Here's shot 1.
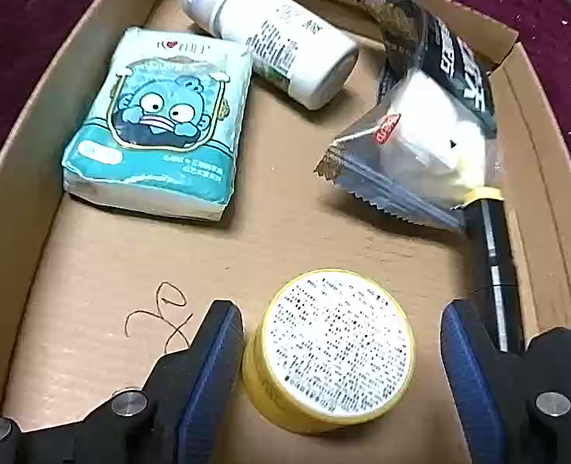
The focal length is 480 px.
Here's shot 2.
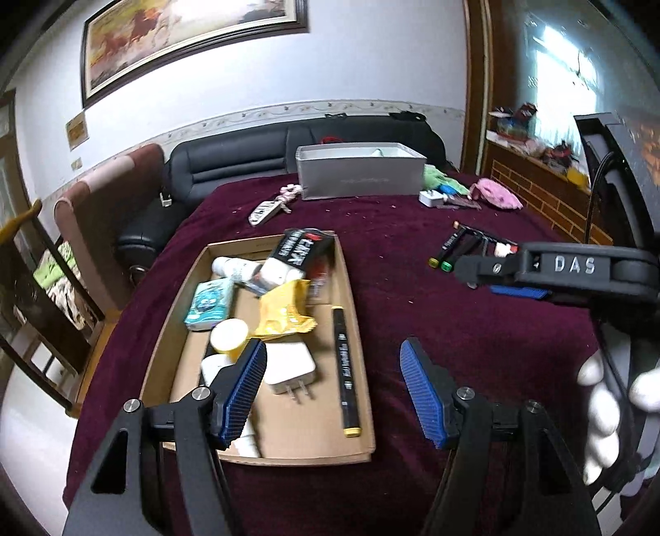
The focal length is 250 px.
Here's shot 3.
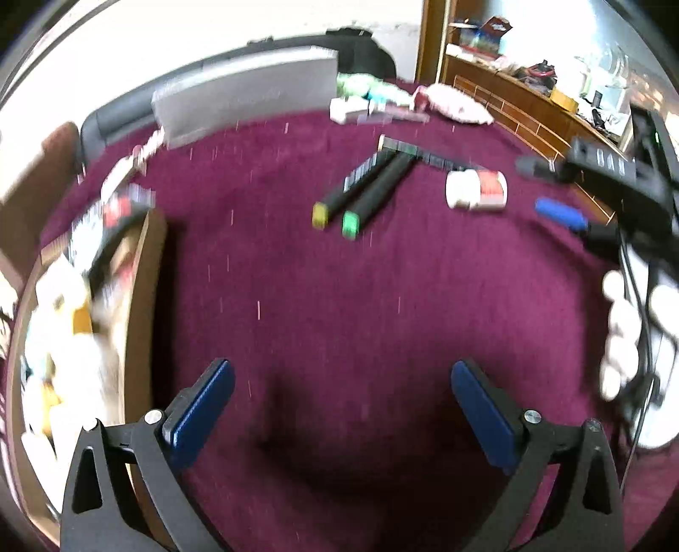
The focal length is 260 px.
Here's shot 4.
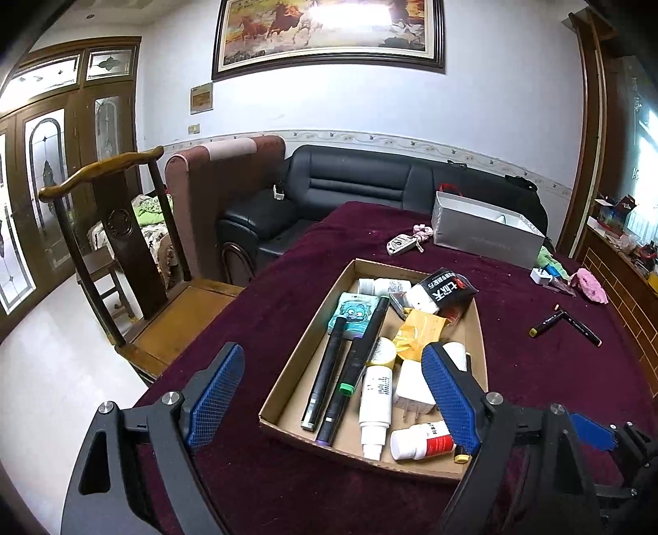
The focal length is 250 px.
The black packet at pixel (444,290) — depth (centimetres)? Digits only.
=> 32.0
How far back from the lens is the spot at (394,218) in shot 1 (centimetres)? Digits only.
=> 17.9
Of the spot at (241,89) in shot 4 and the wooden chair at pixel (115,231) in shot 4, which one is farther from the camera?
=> spot at (241,89) in shot 4
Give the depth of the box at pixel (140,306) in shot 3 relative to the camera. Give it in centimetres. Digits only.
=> 13.6
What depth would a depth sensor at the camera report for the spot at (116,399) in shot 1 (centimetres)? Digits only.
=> 8.2
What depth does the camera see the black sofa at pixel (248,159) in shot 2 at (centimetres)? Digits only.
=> 133.7
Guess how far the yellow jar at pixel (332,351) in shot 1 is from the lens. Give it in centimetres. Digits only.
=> 11.0
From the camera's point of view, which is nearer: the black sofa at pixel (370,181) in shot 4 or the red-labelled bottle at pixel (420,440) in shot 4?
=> red-labelled bottle
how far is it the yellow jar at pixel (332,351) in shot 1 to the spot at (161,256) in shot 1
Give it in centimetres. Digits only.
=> 6.4
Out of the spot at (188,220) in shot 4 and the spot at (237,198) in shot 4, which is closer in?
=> spot at (188,220) in shot 4
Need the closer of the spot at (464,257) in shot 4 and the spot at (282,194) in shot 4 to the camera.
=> spot at (464,257) in shot 4
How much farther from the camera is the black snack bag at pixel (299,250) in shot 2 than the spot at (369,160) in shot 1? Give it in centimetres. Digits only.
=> 15.4
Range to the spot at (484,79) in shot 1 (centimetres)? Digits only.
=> 17.7
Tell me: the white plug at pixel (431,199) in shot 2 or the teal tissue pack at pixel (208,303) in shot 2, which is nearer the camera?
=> teal tissue pack
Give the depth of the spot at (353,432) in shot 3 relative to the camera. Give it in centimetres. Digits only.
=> 12.8
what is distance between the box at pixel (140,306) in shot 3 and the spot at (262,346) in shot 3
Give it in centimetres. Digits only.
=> 9.0
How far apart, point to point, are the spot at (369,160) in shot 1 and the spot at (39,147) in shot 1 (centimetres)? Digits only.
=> 10.5
